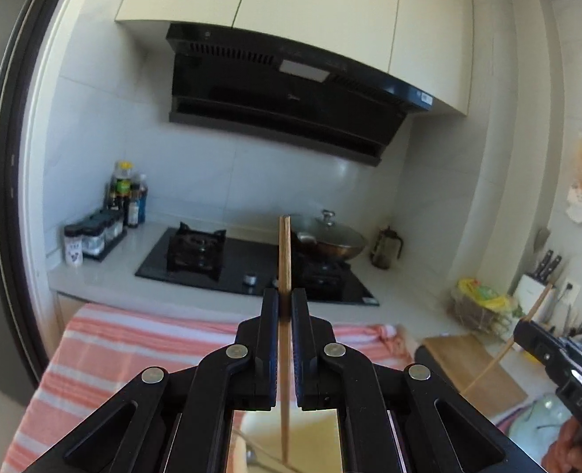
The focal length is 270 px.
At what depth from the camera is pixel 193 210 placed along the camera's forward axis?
3.700 feet

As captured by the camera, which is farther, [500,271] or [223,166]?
[223,166]

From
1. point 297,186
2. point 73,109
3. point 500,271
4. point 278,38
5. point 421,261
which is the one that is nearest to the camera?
point 73,109

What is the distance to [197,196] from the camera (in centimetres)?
111.3

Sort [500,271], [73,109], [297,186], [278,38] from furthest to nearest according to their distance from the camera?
[297,186]
[500,271]
[278,38]
[73,109]

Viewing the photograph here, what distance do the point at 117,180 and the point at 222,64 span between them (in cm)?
58.1

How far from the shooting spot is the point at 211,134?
1.041 m

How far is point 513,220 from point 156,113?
1482 mm

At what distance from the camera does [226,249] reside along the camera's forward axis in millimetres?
1005

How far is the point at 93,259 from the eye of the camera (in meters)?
0.659

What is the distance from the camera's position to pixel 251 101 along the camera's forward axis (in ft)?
2.940

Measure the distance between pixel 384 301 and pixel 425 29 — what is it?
3.295 feet

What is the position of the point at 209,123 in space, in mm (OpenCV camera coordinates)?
(-312, -432, 952)

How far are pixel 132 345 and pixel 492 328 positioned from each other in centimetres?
110.4

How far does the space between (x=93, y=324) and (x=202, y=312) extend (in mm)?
278

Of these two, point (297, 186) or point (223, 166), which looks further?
point (297, 186)

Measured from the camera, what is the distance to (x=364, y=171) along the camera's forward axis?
48.05 inches

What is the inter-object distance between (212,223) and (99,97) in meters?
0.705

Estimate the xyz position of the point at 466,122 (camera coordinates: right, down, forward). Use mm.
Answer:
(682, -429, 828)

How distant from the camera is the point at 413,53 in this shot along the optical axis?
711 millimetres

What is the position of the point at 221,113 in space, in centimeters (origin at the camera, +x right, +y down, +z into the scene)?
(-26.0, -46.4, 93.5)

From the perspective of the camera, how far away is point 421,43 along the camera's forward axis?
70.1 centimetres

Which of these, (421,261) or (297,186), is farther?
(297,186)
